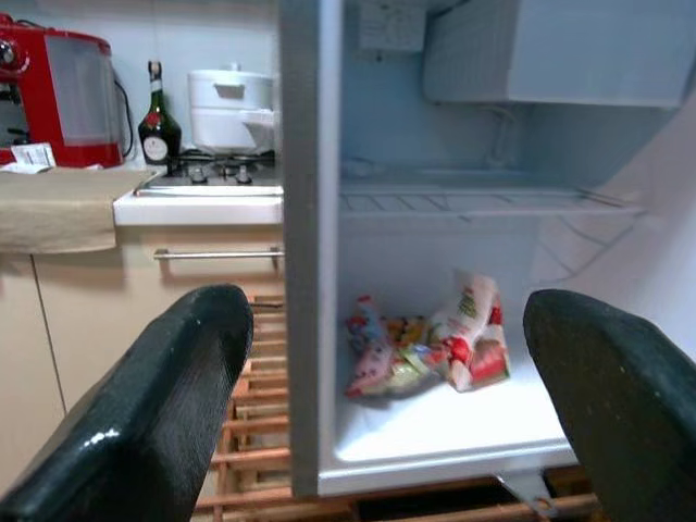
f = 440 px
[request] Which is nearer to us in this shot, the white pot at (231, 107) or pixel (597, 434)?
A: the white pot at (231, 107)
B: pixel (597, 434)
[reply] B: pixel (597, 434)
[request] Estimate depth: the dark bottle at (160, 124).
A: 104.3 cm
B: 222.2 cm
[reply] A: 104.3 cm
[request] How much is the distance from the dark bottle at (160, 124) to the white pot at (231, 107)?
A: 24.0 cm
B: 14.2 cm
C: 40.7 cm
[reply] A: 24.0 cm
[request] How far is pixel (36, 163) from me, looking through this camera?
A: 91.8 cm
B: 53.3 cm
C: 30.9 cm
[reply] A: 91.8 cm
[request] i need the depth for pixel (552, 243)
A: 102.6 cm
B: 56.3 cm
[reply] B: 56.3 cm
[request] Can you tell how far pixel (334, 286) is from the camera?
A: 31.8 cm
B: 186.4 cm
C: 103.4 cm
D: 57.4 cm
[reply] A: 31.8 cm
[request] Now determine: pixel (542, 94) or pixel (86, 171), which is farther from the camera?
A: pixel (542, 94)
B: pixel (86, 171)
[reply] B: pixel (86, 171)
